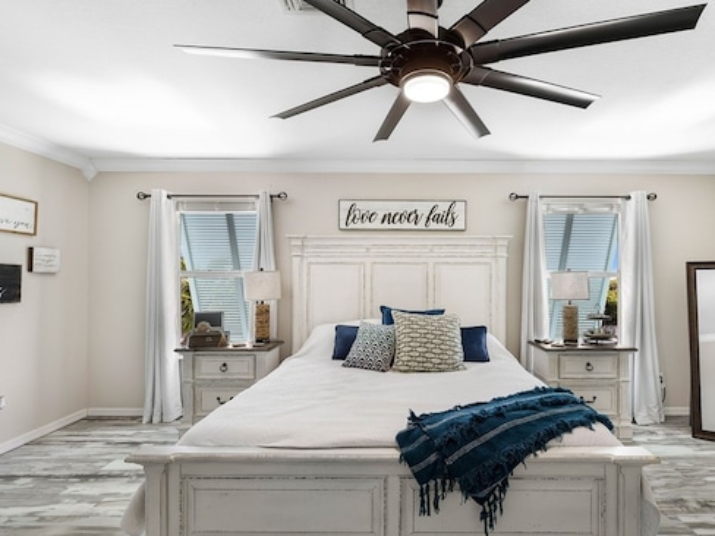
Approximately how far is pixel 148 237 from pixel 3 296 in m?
1.19

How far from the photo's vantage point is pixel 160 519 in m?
2.08

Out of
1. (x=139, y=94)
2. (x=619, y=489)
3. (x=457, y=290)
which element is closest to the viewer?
(x=619, y=489)

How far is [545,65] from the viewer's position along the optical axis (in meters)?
2.55

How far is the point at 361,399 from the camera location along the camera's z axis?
8.42 ft

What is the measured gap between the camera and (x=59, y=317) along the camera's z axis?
4.56 meters

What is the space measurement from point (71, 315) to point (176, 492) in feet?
10.6

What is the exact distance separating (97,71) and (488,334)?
3.28 meters

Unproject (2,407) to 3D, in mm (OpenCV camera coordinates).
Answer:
(-2614, 1043, 3904)

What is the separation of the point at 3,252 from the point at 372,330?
2.85 m

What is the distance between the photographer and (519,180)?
4555 mm

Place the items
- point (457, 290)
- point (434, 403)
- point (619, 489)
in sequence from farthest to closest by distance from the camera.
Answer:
1. point (457, 290)
2. point (434, 403)
3. point (619, 489)

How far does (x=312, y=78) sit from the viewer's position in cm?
279

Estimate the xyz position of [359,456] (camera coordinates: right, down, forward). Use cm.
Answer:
(1, 77, 200)

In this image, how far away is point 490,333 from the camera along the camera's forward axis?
4.34 meters

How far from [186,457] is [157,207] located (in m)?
3.12

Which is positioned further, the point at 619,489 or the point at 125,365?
the point at 125,365

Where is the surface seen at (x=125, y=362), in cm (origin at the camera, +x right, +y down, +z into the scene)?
(-216, 89, 485)

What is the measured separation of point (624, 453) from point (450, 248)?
8.86 feet

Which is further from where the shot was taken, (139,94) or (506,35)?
(139,94)

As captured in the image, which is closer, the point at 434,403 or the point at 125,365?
the point at 434,403

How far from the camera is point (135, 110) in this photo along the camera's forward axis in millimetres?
3429

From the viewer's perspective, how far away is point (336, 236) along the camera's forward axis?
14.9ft
